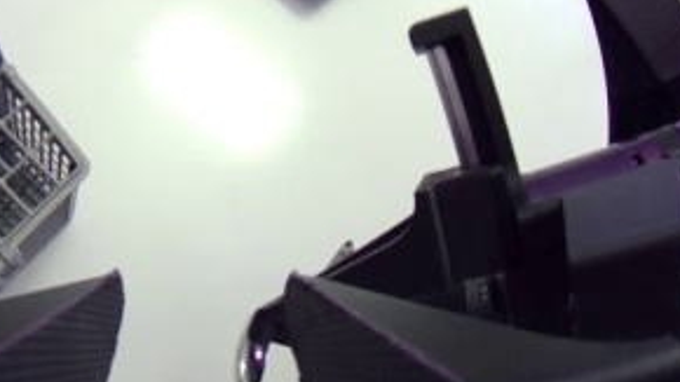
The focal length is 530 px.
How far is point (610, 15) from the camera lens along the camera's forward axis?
206.0 centimetres

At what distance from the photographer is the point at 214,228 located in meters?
0.35

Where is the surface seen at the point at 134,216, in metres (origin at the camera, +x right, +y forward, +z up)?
(-0.131, 0.325, -0.018)

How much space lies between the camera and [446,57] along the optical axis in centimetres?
16.1

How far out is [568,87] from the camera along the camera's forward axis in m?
0.60

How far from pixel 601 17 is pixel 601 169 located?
88.85 inches

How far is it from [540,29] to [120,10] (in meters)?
0.49

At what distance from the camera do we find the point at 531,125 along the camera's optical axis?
54.2cm

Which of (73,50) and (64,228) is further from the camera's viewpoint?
(73,50)

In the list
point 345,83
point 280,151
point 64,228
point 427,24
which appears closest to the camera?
point 427,24

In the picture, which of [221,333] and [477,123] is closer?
[477,123]

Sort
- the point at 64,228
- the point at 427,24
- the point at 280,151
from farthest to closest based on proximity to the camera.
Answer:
the point at 280,151 > the point at 64,228 > the point at 427,24

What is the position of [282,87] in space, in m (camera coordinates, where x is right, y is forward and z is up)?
(-0.043, 0.401, 0.079)

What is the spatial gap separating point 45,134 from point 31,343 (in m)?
0.17

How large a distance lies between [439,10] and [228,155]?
28.3cm

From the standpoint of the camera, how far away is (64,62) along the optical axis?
321mm

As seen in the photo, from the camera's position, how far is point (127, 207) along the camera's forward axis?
0.32 metres

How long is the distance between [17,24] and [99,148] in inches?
4.41

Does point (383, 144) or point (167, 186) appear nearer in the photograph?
point (167, 186)

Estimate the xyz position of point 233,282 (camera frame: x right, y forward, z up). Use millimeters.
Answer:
(-70, 348, -62)

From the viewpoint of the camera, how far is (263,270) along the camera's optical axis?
0.36 m

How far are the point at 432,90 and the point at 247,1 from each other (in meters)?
0.19

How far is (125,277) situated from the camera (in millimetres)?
313
